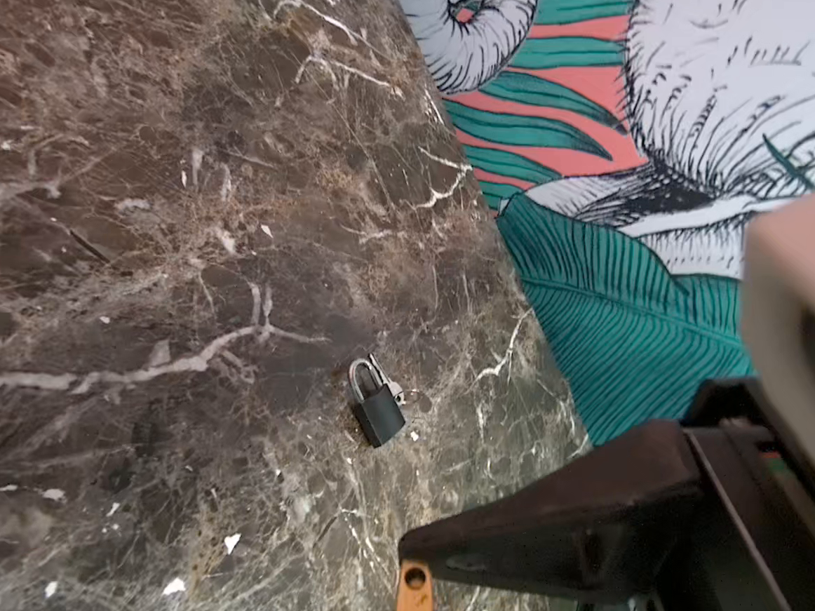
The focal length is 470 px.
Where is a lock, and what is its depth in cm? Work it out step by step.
Location: (376, 407)
Endpoints: (355, 361), (395, 434)
Size in the image = sqrt((395 - 355)^2 + (434 - 361)^2) = 83 px
Actual size: about 5.2 cm
Distance from the camera = focal length * actual size / size in the image = 470 * 5.2 / 83 = 29.4 cm
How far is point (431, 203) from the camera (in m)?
0.456
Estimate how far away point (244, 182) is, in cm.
27.7
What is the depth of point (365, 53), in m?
0.441
